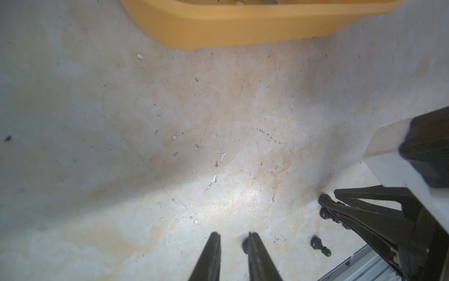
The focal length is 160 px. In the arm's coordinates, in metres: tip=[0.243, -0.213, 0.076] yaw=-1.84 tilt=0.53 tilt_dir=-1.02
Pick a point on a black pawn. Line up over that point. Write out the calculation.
Black pawn: pixel (315, 243)
Going straight down, the gripper lands at: (204, 196)
Gap right in the picture: about 0.147 m
Gap up in the picture: about -0.080 m
Picture right, in the arm's axes = (cos(yaw), sin(yaw)) = (cos(-1.84), sin(-1.84)) = (-0.266, -0.964)
Picture up, in the arm's axes = (-sin(yaw), cos(yaw)) = (0.964, -0.266)
Move = gap right * picture right + gap up * picture up = 0.147 * (-0.266, -0.964) + (-0.080) * (0.964, -0.266) = (-0.116, -0.120) m
Goal = tip + move = (0.243, -0.213) + (-0.116, -0.120) = (0.127, -0.333) m
Distance to move = sqrt((-0.116)^2 + (-0.120)^2) = 0.167 m
Lined up already (within 0.02 m)? 0.167 >= 0.02, so no
